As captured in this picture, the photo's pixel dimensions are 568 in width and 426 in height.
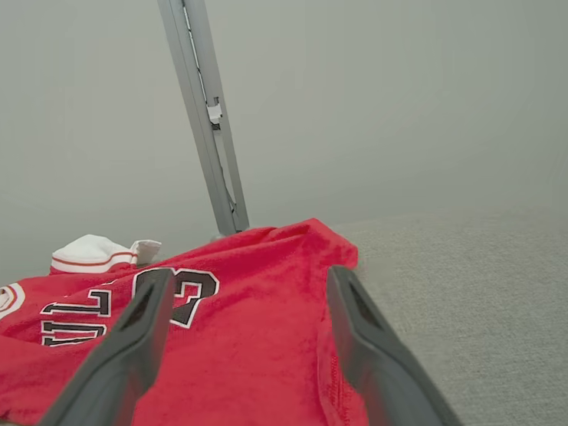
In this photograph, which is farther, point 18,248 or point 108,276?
point 18,248

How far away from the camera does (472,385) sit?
0.24 m

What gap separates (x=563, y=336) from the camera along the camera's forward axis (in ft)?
0.90

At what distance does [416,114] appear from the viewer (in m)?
0.68

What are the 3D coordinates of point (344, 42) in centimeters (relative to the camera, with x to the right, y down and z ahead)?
(9.4, -27.1, 61.7)

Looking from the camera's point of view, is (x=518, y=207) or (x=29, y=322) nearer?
(x=29, y=322)

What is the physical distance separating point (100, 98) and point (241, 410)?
0.57 m

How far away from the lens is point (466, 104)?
2.198 feet

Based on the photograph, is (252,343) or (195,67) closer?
(252,343)

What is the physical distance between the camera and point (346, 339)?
0.283ft

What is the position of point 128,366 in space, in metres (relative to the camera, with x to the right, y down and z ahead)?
(-0.031, 0.031, 0.072)

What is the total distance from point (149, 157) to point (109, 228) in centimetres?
17.4

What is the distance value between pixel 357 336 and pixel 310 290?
249 millimetres

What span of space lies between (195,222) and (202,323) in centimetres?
45.2

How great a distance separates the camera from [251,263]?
1.193ft

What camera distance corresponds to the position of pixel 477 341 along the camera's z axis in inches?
10.78

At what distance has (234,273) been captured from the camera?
14.16 inches

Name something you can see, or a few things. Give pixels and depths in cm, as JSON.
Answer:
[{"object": "jersey", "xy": [230, 369], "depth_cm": 25.9}]
